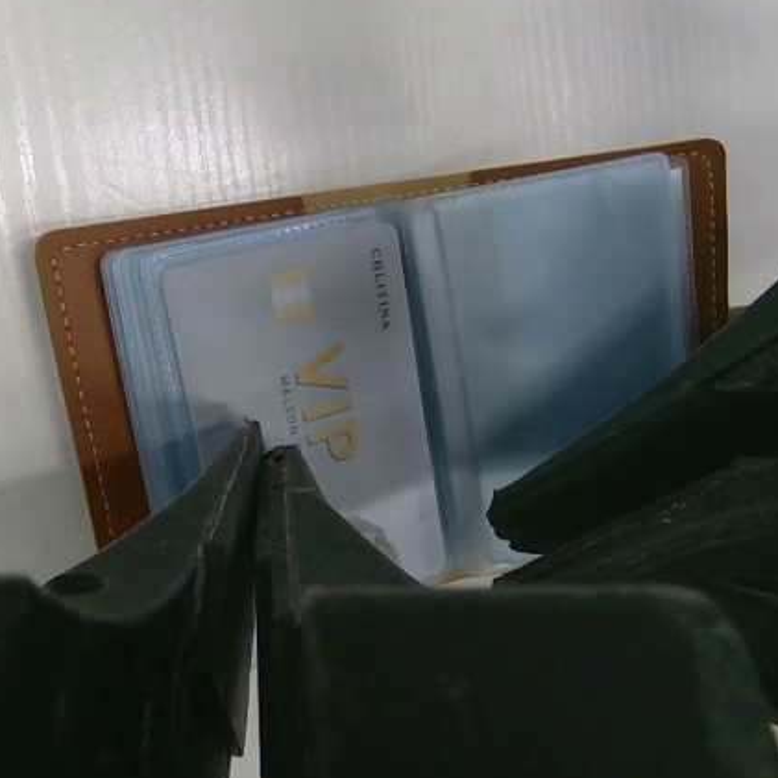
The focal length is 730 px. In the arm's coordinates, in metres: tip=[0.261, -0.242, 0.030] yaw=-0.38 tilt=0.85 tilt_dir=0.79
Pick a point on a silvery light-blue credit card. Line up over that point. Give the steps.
Silvery light-blue credit card: at (292, 335)
Going straight down, the gripper lands at: (260, 462)
Gap right in the image ≈ 0.009 m
Gap up in the image ≈ 0.026 m
Image right, in the arm's axes = (cos(yaw), sin(yaw)) = (cos(-0.38), sin(-0.38)) = (0.929, -0.371)
Image up, in the arm's axes = (-sin(yaw), cos(yaw)) = (0.371, 0.929)
Move = gap right * image right + gap up * image up = 0.009 * (0.929, -0.371) + 0.026 * (0.371, 0.929) = (0.018, 0.021) m
Goal = tip + move = (0.261, -0.242) + (0.018, 0.021) = (0.279, -0.221) m
Distance to move = sqrt(0.018^2 + 0.021^2) = 0.028 m
Lined up already (within 0.02 m)? 0.028 >= 0.02, so no
